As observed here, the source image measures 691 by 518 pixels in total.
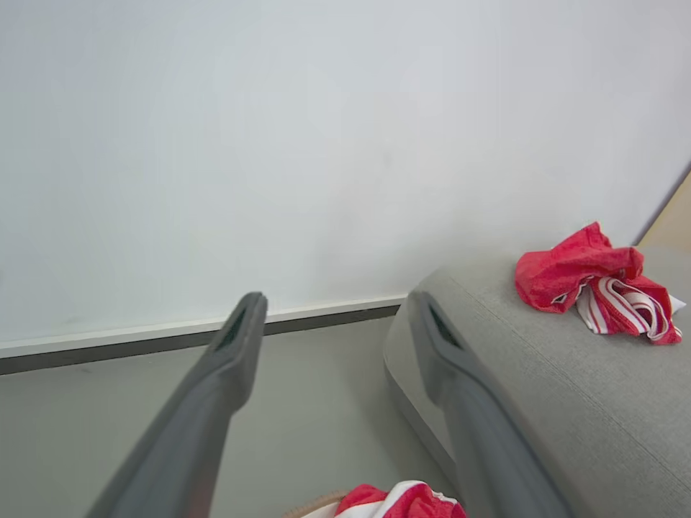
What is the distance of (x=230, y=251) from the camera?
25.17 inches

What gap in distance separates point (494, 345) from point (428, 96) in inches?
18.03

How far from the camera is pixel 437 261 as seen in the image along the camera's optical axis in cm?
94.0

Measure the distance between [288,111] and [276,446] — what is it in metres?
0.56

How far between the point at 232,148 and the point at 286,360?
44.8cm

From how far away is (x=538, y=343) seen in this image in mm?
463

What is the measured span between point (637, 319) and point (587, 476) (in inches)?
8.11

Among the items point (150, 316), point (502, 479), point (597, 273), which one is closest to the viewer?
point (502, 479)

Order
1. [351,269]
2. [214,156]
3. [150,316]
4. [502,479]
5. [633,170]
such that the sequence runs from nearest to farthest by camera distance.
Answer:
[502,479] < [214,156] < [150,316] < [351,269] < [633,170]

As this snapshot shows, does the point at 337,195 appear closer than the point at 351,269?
Yes

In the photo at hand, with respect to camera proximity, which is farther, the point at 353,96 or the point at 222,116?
the point at 353,96

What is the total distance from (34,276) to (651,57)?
55.57 inches

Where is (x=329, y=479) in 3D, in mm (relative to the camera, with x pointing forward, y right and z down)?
(556, -26, 365)

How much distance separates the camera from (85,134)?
442mm

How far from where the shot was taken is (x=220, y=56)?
47.3 cm

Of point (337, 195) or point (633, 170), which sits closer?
point (337, 195)

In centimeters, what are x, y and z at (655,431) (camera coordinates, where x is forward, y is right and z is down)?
(36.6, 33.4, 18.5)

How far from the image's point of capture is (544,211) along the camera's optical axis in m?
1.05

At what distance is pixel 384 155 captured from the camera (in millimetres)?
685

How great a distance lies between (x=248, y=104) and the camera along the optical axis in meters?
0.52

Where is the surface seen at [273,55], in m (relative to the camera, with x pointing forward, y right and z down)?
(0.504, -0.103, -0.291)

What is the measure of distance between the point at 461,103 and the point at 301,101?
0.34m

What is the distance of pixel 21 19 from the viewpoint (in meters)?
0.36
